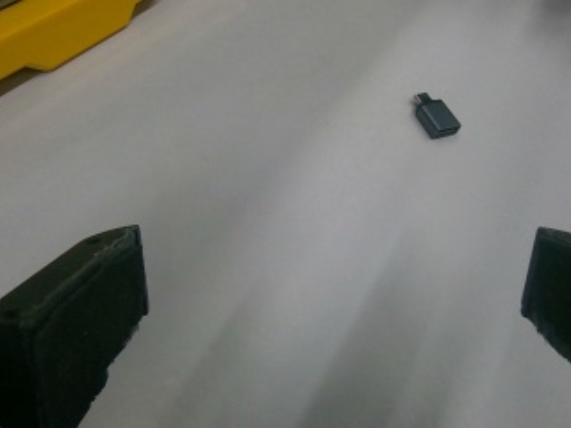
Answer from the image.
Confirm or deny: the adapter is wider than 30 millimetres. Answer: nope
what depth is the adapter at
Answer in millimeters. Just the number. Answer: 182
